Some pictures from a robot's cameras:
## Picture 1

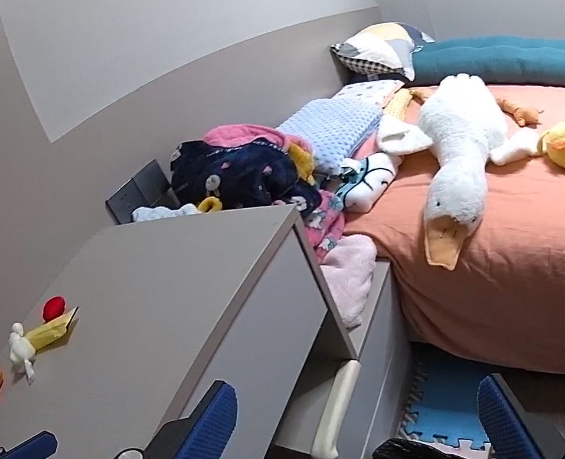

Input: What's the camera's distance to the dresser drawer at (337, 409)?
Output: 20.8 inches
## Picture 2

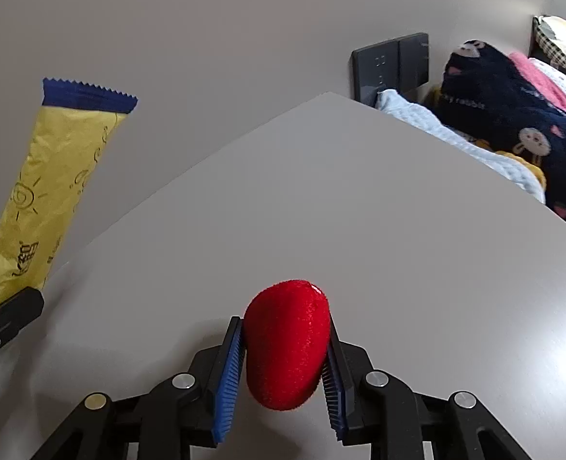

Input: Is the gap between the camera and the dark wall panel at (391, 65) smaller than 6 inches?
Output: no
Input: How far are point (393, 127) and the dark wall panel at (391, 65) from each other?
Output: 6.0 inches
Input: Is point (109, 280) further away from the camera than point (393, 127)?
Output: no
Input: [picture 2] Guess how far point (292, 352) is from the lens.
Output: 3.4 inches
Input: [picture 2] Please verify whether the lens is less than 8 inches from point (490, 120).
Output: no
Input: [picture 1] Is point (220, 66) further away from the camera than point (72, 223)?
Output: yes
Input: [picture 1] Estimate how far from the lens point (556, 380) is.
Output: 28.3 inches
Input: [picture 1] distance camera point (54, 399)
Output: 12.9 inches
